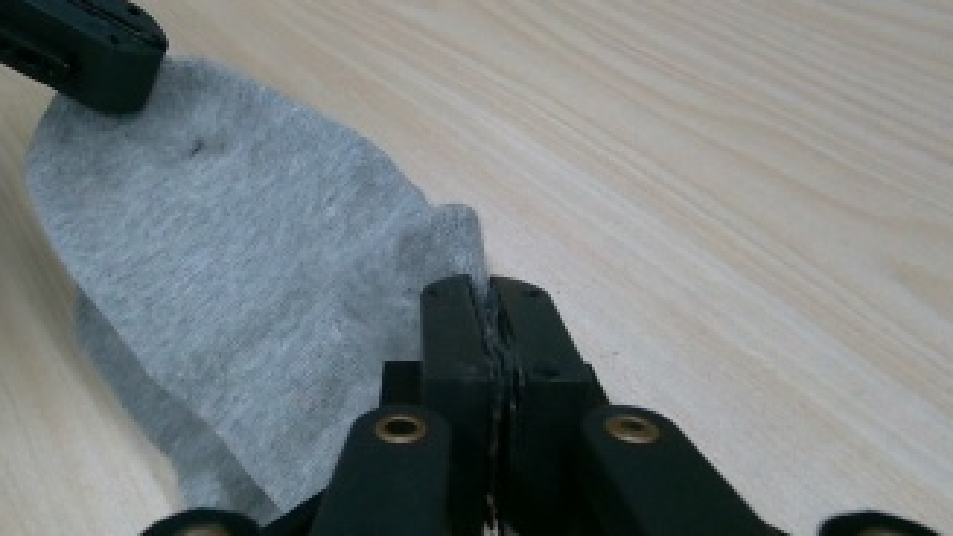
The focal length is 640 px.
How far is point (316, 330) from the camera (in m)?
0.136
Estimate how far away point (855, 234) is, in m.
0.194
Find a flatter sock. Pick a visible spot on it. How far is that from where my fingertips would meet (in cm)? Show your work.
Where the fingertips would meet: pixel (474, 324), depth ≈ 11.2 cm
Flatter sock: pixel (252, 240), depth ≈ 16.4 cm
Forward = object depth − fingertip depth = 16.4 − 11.2 = 5.2 cm
Right of the fingertips ≈ -5.4 cm
Down from the fingertips ≈ -1.9 cm
Straight-line distance = √(forward² + right² + down²) = √(5.2² + (-5.4)² + (-1.9)²) = 7.7 cm
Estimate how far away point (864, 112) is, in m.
0.220
